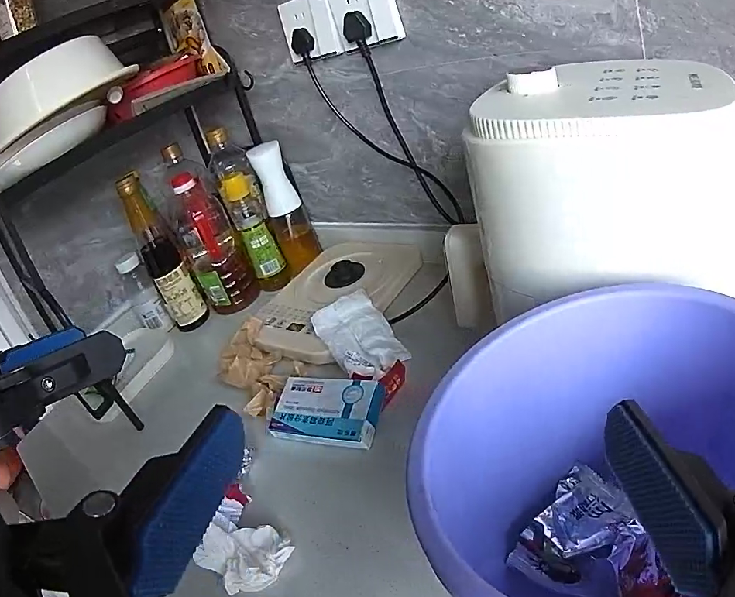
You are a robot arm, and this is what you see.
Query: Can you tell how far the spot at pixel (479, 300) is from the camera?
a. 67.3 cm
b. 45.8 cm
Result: b
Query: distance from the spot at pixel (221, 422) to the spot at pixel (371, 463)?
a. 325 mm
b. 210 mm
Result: a
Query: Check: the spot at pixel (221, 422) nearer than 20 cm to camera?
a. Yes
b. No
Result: a
